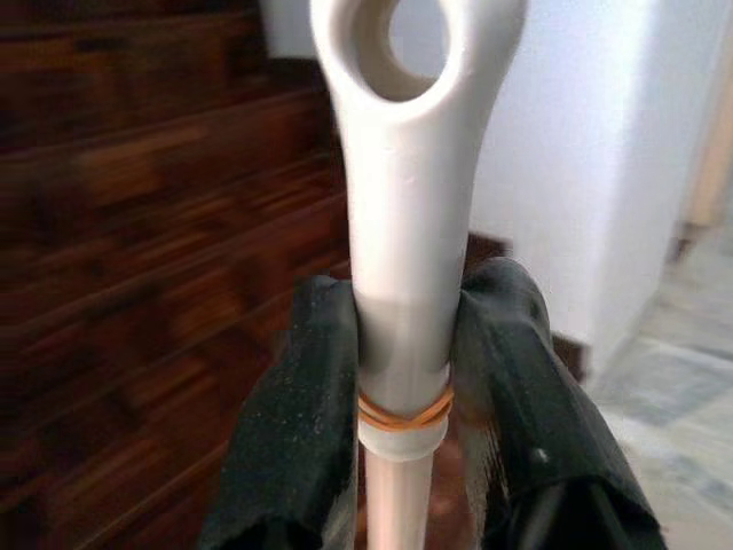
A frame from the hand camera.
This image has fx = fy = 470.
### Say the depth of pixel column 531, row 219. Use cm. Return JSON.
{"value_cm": 84.8}

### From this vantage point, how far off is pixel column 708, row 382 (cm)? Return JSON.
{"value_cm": 105.2}

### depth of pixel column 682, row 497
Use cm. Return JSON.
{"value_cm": 82.7}

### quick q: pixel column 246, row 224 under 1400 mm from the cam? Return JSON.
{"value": true}

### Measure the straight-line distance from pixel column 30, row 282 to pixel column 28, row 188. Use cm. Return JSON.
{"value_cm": 16.1}

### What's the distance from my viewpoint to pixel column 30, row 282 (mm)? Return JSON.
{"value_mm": 748}

